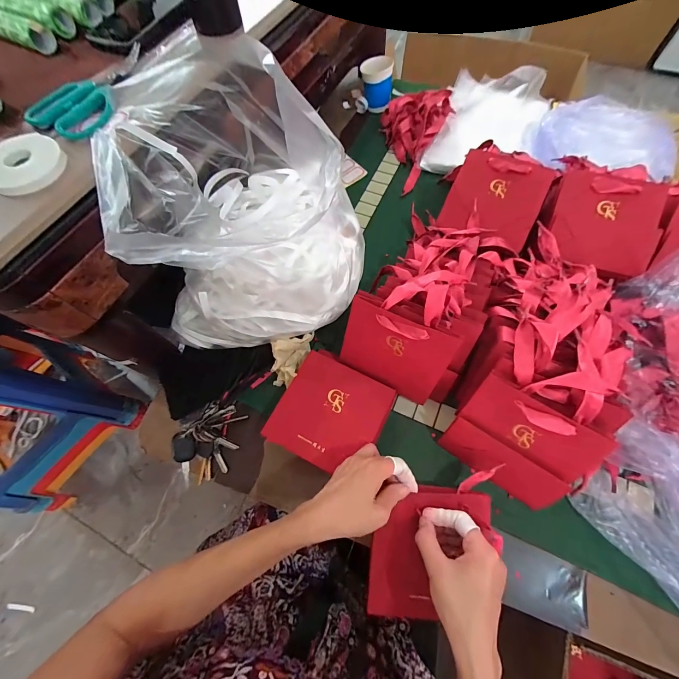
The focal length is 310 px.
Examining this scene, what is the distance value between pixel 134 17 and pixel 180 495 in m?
1.01

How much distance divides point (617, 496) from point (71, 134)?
767mm

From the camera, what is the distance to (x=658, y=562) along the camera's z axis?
360 mm

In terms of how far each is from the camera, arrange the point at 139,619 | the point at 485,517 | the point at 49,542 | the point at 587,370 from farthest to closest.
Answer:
the point at 49,542, the point at 485,517, the point at 587,370, the point at 139,619

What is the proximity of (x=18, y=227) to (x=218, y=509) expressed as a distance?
2.649 feet

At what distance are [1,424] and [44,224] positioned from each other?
1006 millimetres

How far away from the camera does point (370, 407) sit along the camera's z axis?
43.7 centimetres

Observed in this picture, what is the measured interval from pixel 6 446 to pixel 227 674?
1.10 meters

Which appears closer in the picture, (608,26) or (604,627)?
(604,627)

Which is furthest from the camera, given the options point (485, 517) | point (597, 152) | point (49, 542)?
point (49, 542)

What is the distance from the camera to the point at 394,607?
1.169 feet

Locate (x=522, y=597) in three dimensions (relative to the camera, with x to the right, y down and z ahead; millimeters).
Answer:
(216, 306, 368)

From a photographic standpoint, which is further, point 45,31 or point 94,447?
point 94,447

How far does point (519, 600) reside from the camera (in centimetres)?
36.8

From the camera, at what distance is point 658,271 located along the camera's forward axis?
0.43 metres

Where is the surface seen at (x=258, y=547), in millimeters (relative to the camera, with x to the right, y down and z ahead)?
(-81, 210, 314)

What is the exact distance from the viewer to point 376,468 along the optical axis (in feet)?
1.12

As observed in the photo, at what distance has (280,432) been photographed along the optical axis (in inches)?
16.65

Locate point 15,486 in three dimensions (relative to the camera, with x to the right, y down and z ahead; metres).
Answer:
(-0.751, 0.340, 0.720)

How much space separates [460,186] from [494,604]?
0.55 meters

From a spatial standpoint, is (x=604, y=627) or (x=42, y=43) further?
(x=42, y=43)

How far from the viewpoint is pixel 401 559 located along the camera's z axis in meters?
0.37

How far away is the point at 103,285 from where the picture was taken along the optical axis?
358 mm
